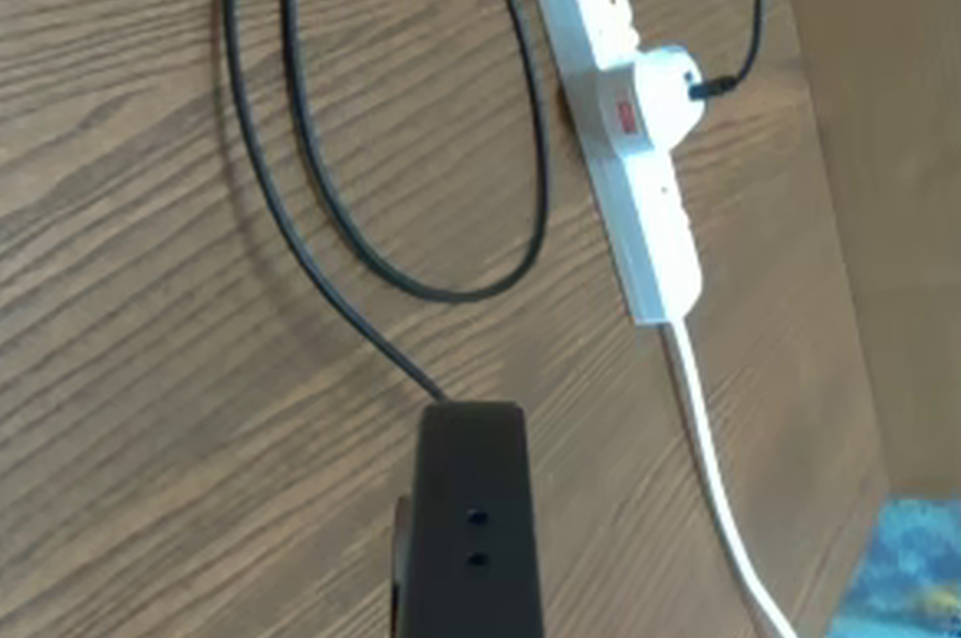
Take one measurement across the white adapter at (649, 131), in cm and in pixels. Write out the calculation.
Actual size ~ 6.3 cm
Edge pixels: (584, 150), (698, 118)
Size in the image = sqrt((698 - 584)**2 + (150 - 118)**2) = 118 px
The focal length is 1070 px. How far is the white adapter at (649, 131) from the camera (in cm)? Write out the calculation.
Depth = focal length * actual size / size in the image = 1070 * 6.3 / 118 = 57.1 cm
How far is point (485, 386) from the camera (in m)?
0.507
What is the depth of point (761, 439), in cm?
77.6
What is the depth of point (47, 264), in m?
0.327
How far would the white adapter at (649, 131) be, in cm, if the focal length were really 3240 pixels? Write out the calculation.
Depth = focal length * actual size / size in the image = 3240 * 6.3 / 118 = 173.0 cm
